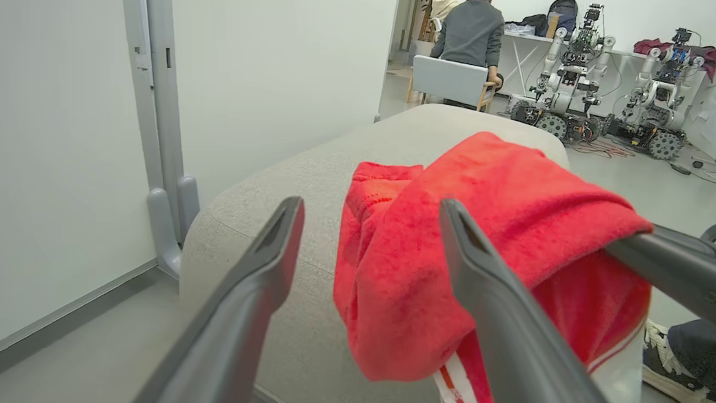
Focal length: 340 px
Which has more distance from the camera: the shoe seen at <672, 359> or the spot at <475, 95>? Of the spot at <475, 95> and the shoe seen at <672, 359>, the one with the larger depth is the spot at <475, 95>.
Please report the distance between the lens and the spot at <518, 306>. From the viewpoint of this photo, the spot at <518, 306> is 0.07 metres away.
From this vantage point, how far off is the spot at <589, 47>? From the viewpoint of this photo, the spot at <589, 47> is 2.49 metres away.
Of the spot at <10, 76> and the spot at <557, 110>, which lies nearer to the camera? Of the spot at <10, 76> and the spot at <557, 110>, the lower depth value goes to the spot at <10, 76>.
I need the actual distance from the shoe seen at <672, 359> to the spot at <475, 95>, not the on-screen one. The shoe seen at <672, 359> and the spot at <475, 95> are 2.45 metres apart.
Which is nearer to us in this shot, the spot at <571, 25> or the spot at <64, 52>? For the spot at <571, 25> versus the spot at <64, 52>, closer to the camera is the spot at <64, 52>.
